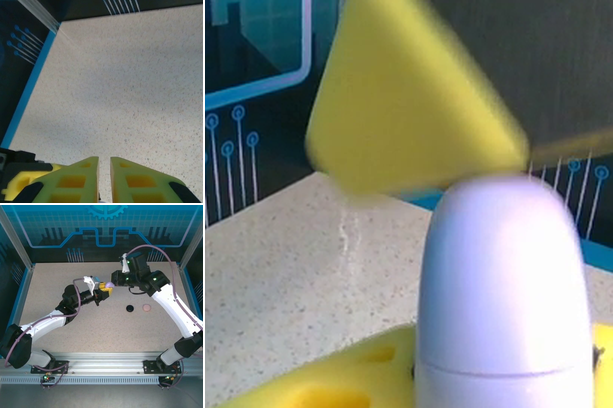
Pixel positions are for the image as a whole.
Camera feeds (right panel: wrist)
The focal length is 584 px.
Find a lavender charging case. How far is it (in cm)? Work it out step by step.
Location: (504, 342)
Edge pixels: (416, 340), (591, 340)
Apparent size = 591 − 416 = 175 px
Actual size ≈ 1.9 cm
Depth = focal length × actual size ÷ apparent size = 584 × 1.9 ÷ 175 = 6.3 cm
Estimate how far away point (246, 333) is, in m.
0.520
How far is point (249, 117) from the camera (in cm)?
68.3
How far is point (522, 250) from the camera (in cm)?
6.4
